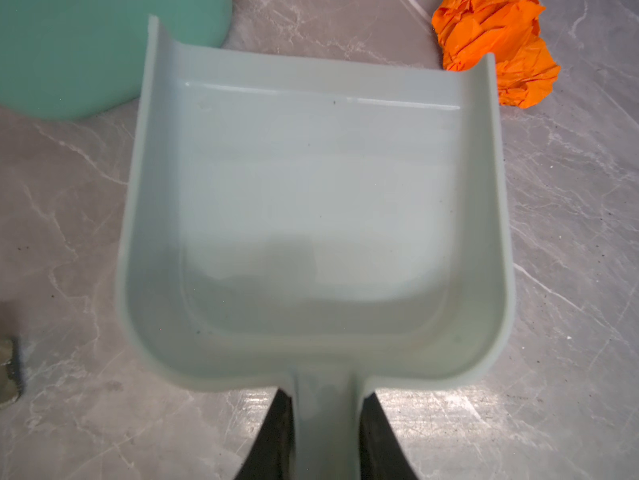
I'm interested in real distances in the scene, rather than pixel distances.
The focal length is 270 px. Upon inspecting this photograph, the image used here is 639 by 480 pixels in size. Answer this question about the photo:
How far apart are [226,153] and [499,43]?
0.728 feet

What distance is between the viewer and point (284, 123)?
110 mm

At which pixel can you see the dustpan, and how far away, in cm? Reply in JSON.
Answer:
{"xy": [316, 208], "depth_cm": 10.9}

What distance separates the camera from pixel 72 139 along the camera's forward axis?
0.204 m

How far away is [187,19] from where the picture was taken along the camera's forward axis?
172mm

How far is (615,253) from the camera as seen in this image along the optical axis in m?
0.201

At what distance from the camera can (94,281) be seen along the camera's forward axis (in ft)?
0.644

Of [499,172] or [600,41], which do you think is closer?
[499,172]

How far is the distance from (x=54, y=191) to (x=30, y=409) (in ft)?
0.467

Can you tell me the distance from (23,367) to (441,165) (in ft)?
0.950

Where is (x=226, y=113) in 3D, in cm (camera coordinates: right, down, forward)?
(-3.7, -4.8, 10.8)

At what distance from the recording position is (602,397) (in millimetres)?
194

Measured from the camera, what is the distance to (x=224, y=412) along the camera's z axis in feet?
0.624

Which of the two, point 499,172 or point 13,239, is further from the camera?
point 13,239

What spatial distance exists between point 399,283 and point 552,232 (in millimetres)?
177

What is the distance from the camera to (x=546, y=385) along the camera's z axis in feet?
0.636

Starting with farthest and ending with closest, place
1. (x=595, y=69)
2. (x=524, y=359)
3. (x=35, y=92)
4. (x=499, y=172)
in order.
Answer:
(x=595, y=69), (x=524, y=359), (x=35, y=92), (x=499, y=172)

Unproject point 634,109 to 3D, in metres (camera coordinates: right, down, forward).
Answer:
(0.259, -0.100, 0.213)
